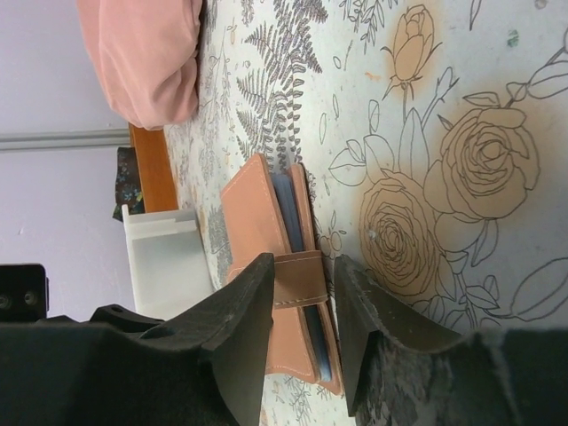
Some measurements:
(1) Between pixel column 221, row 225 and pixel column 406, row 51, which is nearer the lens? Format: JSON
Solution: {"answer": "pixel column 406, row 51"}
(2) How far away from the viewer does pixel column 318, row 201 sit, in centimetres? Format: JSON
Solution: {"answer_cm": 16.7}
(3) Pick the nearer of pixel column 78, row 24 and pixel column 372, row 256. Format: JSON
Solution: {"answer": "pixel column 372, row 256"}
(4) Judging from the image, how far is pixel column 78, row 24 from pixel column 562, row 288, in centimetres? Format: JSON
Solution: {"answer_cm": 70.2}
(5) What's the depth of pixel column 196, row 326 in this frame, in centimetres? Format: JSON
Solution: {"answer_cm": 7.9}
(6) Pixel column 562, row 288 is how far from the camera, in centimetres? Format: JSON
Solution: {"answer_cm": 7.3}
